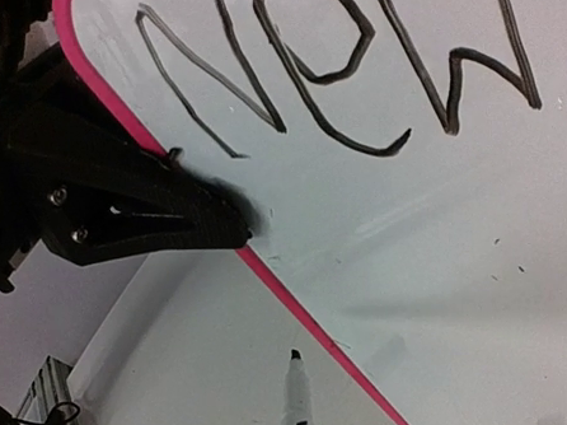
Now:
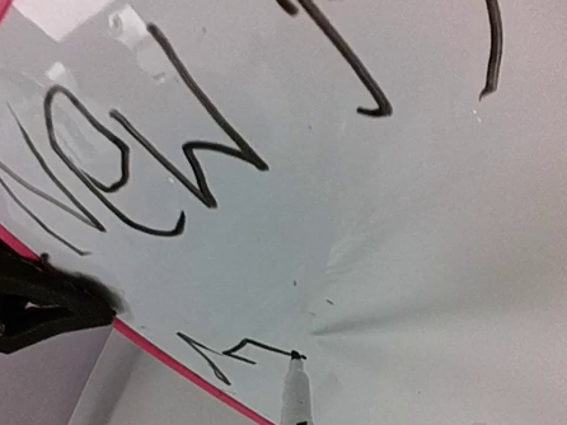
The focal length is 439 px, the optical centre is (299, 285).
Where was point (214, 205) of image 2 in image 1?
[454, 131]
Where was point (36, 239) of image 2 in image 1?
[172, 128]
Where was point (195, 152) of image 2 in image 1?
[463, 62]
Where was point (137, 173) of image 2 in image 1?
[370, 68]
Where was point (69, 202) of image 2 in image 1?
[247, 87]
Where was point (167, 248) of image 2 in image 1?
[363, 169]
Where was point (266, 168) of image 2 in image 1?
[538, 106]
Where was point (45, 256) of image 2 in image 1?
[176, 151]
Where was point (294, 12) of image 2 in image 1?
out of view
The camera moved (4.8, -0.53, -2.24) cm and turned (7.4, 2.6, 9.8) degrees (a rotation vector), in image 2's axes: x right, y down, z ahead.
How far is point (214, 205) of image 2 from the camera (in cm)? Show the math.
In image 1: (454, 131)
Lens distortion: too large to triangulate
Depth by eye ≈ 11.7 cm
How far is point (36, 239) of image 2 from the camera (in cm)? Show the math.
In image 1: (172, 128)
Lens distortion: too large to triangulate
Depth by eye ≈ 13.6 cm
